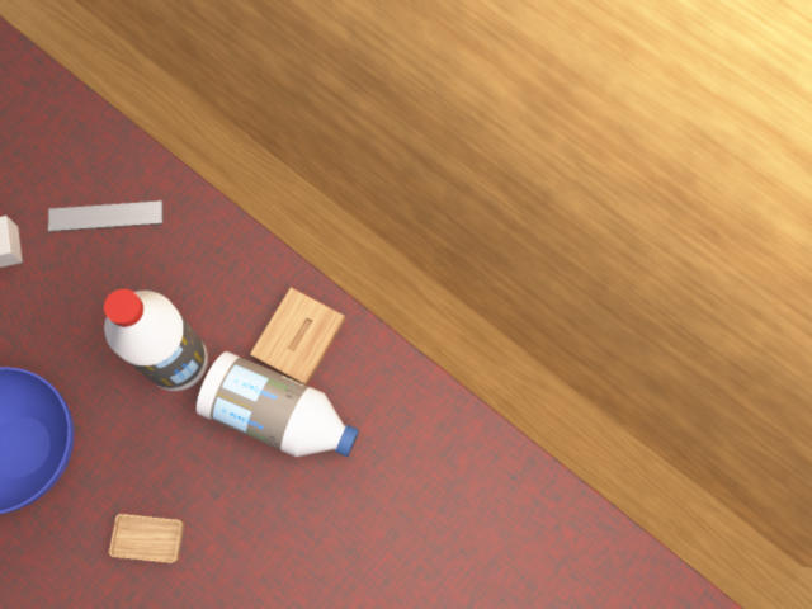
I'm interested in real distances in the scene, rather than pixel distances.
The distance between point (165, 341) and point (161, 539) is 222 millimetres.
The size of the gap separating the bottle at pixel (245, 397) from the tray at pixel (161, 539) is 103 millimetres.
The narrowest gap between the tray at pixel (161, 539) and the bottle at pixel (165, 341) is 130 millimetres.
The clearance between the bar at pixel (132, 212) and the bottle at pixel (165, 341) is 125 millimetres.
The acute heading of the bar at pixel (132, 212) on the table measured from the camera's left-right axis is 5°.
